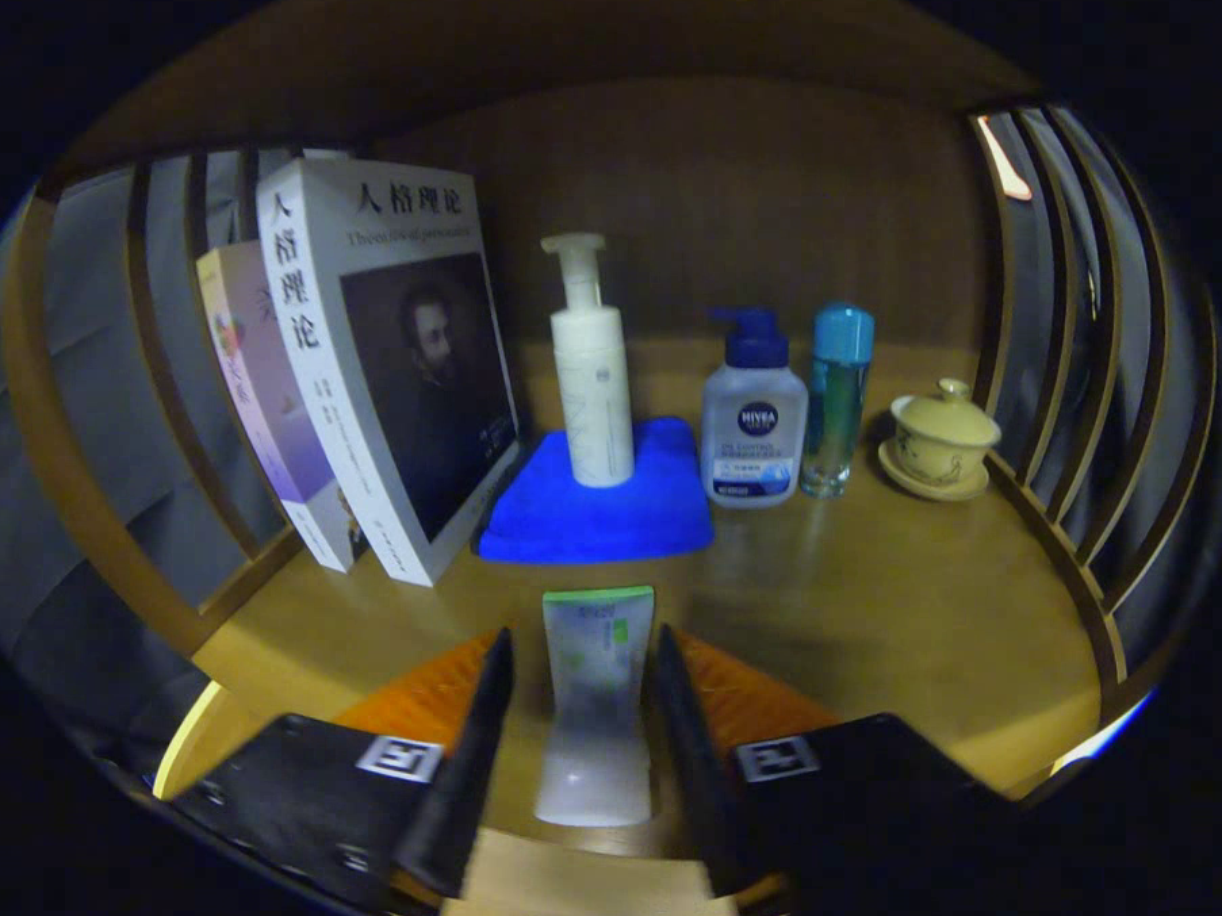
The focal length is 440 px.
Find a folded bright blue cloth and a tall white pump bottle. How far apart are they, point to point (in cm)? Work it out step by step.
Folded bright blue cloth: at (597, 513), depth ≈ 25.0 cm
Tall white pump bottle: at (589, 364), depth ≈ 25.0 cm
Offset across the image ≈ 9.8 cm
Depth offset = 25.0 − 25.0 = 0.0 cm
Straight-line distance = √(offset across the image² + depth offset²) = √(9.8² + 0.0²) = 9.8 cm
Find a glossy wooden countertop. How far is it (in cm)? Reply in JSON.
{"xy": [869, 608], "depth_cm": 18.1}
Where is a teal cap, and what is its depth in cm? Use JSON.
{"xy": [845, 336], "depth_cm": 20.6}
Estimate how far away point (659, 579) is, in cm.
22.6
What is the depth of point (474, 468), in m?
0.281
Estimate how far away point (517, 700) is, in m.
0.166
